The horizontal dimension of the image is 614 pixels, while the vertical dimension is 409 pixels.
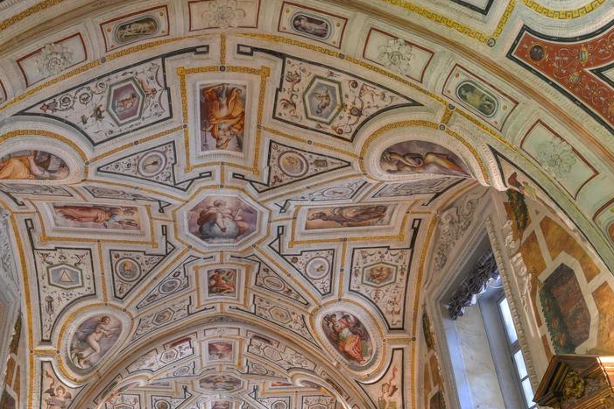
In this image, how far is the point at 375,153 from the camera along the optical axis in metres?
10.5

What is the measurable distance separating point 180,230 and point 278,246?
2386 millimetres

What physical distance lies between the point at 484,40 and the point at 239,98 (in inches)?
165

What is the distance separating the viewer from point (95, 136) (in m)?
9.99

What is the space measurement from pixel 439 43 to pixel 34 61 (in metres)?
5.53

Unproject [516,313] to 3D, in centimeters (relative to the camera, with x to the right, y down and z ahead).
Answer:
(343, 186, 1054)

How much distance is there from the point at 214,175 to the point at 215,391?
12329mm

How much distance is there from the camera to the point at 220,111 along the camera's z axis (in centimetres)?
1090

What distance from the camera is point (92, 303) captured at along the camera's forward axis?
47.1 feet

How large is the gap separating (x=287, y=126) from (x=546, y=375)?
18.9 feet

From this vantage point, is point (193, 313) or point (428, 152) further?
point (193, 313)

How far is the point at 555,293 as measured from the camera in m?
9.62

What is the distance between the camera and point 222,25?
370 inches

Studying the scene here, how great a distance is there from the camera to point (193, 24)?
927 cm

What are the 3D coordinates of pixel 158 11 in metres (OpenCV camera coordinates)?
(-2.19, -2.78, 8.85)

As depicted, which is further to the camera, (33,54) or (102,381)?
(102,381)

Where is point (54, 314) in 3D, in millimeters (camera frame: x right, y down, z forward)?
(-6256, 2722, 13991)

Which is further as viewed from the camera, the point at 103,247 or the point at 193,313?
the point at 193,313

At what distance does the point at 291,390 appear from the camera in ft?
71.4

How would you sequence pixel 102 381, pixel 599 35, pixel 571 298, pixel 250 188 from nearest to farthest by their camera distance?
pixel 599 35, pixel 571 298, pixel 250 188, pixel 102 381

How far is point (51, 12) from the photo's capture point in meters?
7.95

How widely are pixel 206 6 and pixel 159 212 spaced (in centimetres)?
512

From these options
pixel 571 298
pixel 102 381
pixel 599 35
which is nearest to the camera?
pixel 599 35
